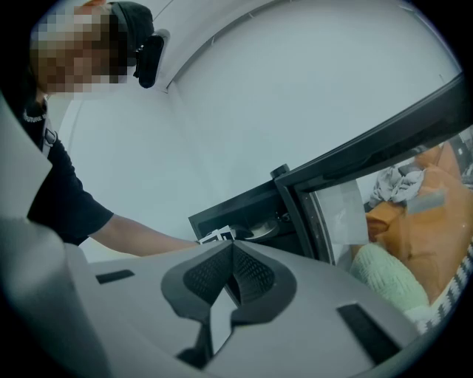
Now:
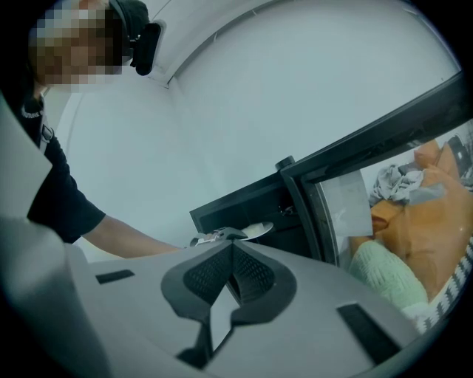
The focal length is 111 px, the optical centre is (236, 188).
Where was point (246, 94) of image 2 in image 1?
[244, 98]
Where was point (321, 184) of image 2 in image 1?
[315, 193]
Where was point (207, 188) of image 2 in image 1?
[206, 193]
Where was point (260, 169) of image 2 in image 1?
[259, 173]
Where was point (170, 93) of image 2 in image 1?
[169, 98]
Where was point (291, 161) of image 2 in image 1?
[286, 169]
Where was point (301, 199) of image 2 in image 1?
[296, 208]
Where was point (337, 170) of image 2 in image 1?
[331, 179]
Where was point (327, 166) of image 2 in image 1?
[321, 176]
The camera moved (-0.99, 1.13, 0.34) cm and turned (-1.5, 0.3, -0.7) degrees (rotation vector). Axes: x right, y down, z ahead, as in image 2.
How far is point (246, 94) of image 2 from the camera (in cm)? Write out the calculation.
In image 1: (244, 98)
Lens distortion: too large to triangulate
Depth by eye ≈ 70.3 cm
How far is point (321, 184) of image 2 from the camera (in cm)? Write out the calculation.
In image 1: (315, 193)
Lens distortion: too large to triangulate
Depth by eye ≈ 15.5 cm
